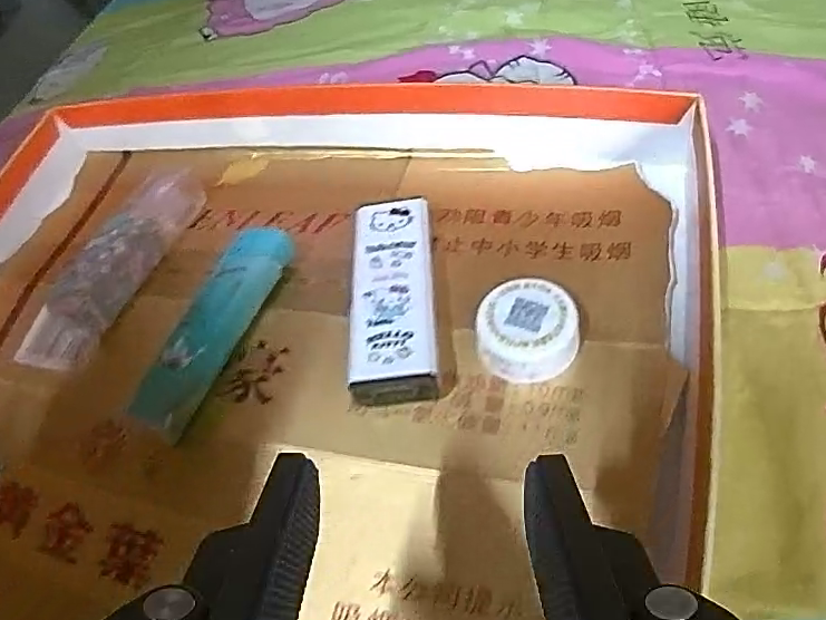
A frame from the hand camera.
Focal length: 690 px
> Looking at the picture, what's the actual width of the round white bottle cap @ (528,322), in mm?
approximately 29 mm
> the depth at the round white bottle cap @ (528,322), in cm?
approximately 19.3 cm
